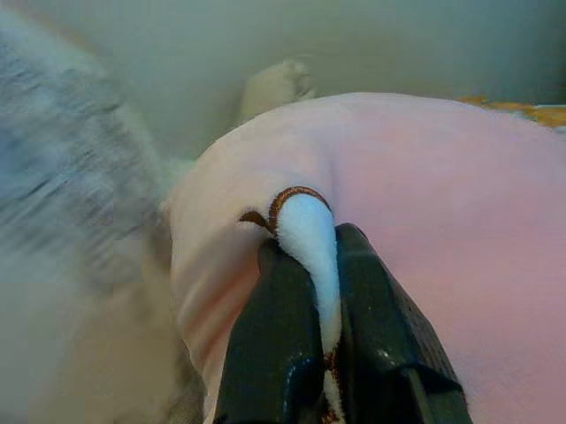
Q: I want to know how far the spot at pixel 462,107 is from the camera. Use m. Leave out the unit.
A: 0.211
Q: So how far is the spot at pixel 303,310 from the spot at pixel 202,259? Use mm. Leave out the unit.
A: 57
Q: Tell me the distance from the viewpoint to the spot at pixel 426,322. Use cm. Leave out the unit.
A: 6.5
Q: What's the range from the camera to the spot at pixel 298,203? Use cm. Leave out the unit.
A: 7.6
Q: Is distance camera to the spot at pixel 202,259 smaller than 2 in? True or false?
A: false
